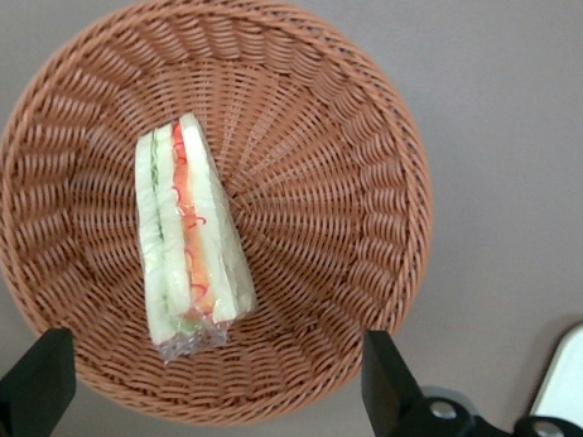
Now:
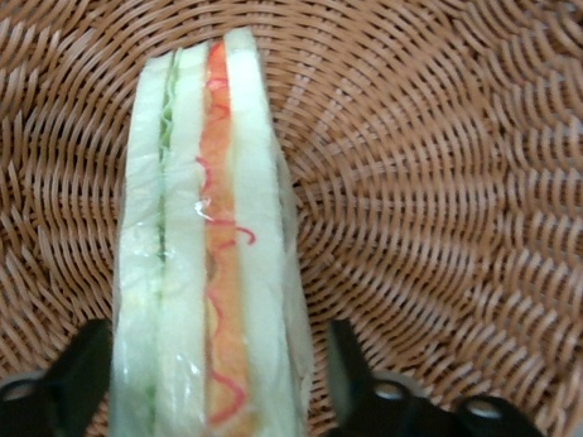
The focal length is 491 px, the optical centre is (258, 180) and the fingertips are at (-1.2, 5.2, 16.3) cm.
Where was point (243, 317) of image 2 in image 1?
[203, 256]
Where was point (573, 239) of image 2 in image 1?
[391, 201]
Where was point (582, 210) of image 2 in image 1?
[391, 184]
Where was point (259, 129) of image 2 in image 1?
[203, 167]
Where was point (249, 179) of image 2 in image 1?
[200, 193]
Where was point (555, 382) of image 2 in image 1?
[393, 283]
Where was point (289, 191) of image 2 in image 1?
[225, 197]
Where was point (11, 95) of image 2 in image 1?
[62, 169]
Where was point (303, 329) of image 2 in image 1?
[240, 267]
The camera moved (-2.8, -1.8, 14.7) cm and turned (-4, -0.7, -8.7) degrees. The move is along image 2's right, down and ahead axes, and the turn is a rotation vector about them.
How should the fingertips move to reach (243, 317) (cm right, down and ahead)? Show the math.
Same point in image 1: (203, 256)
Lens distortion: small
With the camera's turn undone = (203, 256) rotated by (4, 0.7, 8.7) degrees = (201, 213)
Disparity in y = 213 - 317 = -104 px
Pixels from centre = 213 - 180 = 33 px
Depth = (focal length * move down - pixels from centre * move ahead) / disparity = (491 * (-1.8) - 33 * 14.7) / (-104) = (-883.8 - 485.1) / (-104) = -1368.9 / (-104) = 13.2 cm
Right of the camera = (x - centre x) * depth / focal length = (243 - 258) * 13.2 / 491 = -0.4 cm
Down from the camera = (y - centre y) * depth / focal length = (317 - 180) * 13.2 / 491 = 3.7 cm
Offset = (right, down, depth) - fingertips = (-0.4, 3.7, 13.2) - (-1.2, 5.2, 16.3) = (0.8, -1.5, -3.1) cm
Between the fingers? no
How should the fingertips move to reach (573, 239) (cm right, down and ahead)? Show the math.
Same point in image 1: (391, 201)
Lens distortion: small
With the camera's turn undone = (391, 201) rotated by (4, 0.7, 8.7) degrees = (395, 187)
Disparity in x = 395 - 573 = -178 px
Pixels from centre = 395 - 258 = 137 px
Depth = (focal length * move right - pixels from centre * move ahead) / disparity = (491 * (-2.8) - 137 * 14.7) / (-178) = (-1374.8 - 2013.9) / (-178) = -3388.7 / (-178) = 19.0 cm
Right of the camera = (x - centre x) * depth / focal length = (573 - 258) * 19.0 / 491 = 12.2 cm
Down from the camera = (y - centre y) * depth / focal length = (239 - 180) * 19.0 / 491 = 2.3 cm
Offset = (right, down, depth) - fingertips = (12.2, 2.3, 19.0) - (-1.2, 5.2, 16.3) = (13.4, -2.9, 2.7) cm
Between the fingers? no
